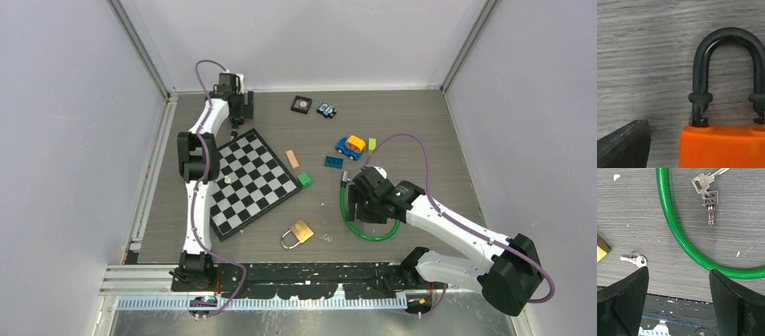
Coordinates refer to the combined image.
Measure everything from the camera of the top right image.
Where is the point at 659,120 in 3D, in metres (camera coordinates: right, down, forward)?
(-0.009, 0.016, 0.153)

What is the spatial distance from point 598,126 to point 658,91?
0.105 feet

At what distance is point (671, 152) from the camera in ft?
0.51

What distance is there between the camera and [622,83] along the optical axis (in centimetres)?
15.3

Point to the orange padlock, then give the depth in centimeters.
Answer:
(729, 161), 13.1 centimeters

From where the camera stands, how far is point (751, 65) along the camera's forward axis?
14.1 cm

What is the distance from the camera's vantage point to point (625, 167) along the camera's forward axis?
0.12 metres

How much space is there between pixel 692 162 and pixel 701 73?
37 millimetres

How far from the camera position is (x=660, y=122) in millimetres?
153

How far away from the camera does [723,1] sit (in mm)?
138

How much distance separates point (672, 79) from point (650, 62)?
0.01 m

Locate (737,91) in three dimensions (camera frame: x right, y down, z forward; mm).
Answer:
(25, 3, 144)

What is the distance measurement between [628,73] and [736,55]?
0.156 ft

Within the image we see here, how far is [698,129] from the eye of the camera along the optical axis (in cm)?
13.8

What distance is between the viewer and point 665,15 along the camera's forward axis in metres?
0.14
